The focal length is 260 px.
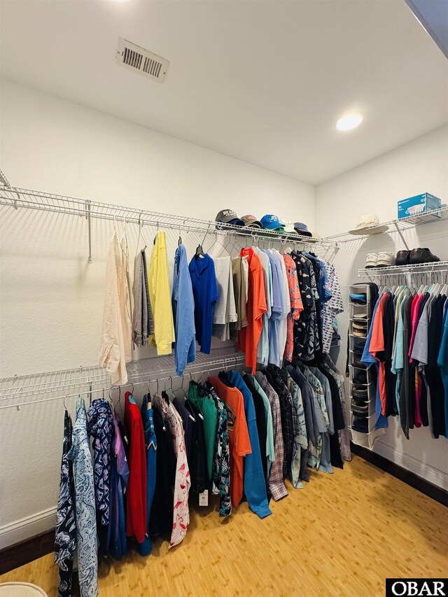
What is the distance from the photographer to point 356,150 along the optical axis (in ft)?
7.22

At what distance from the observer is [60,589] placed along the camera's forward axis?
46.2 inches

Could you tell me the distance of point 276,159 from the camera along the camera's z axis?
236 cm

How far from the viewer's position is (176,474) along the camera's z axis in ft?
4.86

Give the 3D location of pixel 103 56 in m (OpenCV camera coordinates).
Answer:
(-0.63, -1.25, 1.34)

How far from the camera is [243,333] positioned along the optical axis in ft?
6.19

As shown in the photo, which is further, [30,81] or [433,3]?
[30,81]

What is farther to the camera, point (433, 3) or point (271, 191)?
point (271, 191)

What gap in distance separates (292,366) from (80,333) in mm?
1704

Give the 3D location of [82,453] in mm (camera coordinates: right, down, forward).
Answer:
(-656, 719, 1202)

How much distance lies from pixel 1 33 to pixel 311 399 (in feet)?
9.31

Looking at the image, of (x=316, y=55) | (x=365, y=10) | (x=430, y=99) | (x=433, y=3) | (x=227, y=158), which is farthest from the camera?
(x=227, y=158)

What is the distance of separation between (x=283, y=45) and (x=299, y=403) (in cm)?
222

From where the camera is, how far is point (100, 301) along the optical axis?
172cm

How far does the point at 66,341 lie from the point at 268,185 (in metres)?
2.18

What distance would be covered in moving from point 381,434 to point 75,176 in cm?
304

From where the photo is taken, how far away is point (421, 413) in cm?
165

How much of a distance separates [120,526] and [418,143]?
3.24 m

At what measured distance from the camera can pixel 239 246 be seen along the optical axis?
7.73ft

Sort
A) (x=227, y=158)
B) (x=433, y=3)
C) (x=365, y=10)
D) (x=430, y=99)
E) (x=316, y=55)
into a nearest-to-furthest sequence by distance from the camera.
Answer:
(x=433, y=3), (x=365, y=10), (x=316, y=55), (x=430, y=99), (x=227, y=158)

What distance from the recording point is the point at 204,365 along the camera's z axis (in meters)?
2.07

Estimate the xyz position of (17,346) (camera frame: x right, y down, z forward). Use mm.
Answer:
(-1188, 274, 1490)

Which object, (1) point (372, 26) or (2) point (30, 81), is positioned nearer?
(1) point (372, 26)
